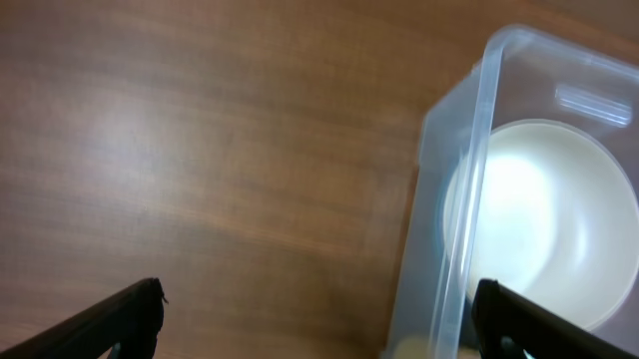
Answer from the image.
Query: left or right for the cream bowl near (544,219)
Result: Right
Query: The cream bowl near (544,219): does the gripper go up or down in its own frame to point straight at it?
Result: Down
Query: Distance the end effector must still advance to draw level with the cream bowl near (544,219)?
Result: About 22.4 cm
